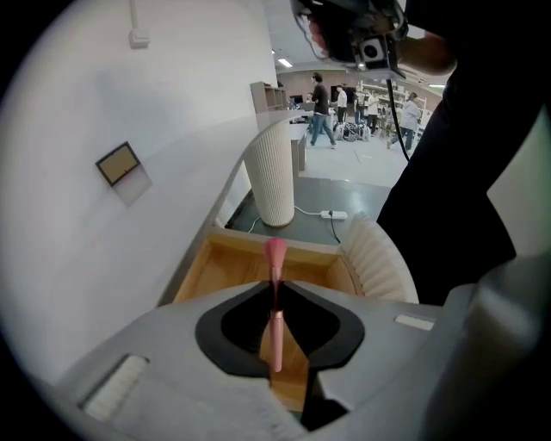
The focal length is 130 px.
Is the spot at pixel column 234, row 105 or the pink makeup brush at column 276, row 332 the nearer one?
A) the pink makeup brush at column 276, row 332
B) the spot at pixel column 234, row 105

A

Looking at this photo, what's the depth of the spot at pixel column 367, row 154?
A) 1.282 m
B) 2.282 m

B

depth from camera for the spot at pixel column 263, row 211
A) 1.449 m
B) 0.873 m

B

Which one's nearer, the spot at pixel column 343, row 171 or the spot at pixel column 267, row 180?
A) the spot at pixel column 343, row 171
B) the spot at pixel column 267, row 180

B

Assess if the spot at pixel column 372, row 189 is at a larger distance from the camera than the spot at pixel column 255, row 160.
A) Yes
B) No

A

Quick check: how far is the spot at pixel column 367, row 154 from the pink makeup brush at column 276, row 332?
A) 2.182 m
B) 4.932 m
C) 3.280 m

C

